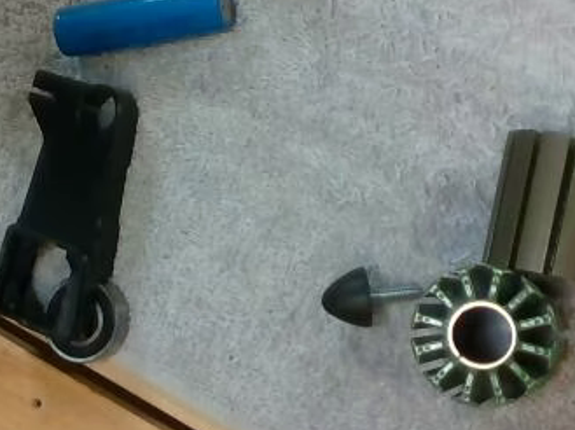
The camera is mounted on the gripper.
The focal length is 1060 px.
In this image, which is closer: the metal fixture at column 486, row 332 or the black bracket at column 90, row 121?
the metal fixture
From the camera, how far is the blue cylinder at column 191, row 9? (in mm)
365 millimeters
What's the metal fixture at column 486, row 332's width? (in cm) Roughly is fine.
4 centimeters
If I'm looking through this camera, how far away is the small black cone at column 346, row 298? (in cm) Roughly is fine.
34 centimeters
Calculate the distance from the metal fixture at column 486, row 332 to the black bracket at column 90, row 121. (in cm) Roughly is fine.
16 centimeters
